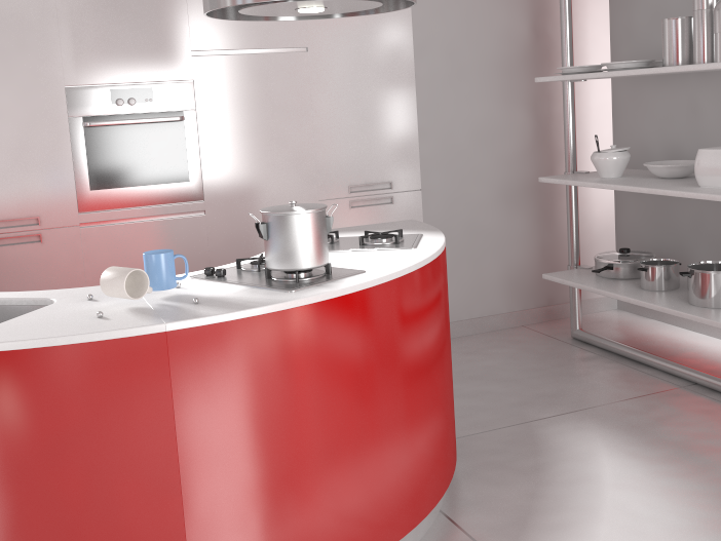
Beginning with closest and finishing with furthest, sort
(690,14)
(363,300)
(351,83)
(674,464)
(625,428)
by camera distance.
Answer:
(363,300)
(674,464)
(625,428)
(690,14)
(351,83)

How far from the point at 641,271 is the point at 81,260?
2652mm

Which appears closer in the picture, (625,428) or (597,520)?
(597,520)

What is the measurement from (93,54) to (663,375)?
3.08m

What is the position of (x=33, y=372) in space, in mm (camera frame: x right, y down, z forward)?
(-739, 229, 2106)

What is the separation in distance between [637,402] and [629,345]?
0.69 meters

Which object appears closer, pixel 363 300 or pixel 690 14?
pixel 363 300

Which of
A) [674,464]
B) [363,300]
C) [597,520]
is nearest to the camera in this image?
[363,300]

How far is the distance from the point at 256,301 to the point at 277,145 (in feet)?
8.03

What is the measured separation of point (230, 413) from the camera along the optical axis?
226 centimetres

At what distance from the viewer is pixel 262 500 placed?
7.67 feet

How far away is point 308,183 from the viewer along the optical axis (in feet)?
15.6

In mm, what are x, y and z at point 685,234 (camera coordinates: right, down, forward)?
(1636, -180, 4522)

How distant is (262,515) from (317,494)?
0.17m

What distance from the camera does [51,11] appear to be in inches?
165

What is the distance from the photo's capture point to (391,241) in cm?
306

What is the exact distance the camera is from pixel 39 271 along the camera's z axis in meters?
4.34

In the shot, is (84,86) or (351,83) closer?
(84,86)

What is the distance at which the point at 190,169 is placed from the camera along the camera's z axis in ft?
14.8

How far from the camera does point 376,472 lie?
8.48 ft

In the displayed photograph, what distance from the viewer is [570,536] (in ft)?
9.30

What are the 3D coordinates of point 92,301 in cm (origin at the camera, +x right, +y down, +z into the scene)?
(-71, 8, 247)

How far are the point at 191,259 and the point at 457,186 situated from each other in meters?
1.53
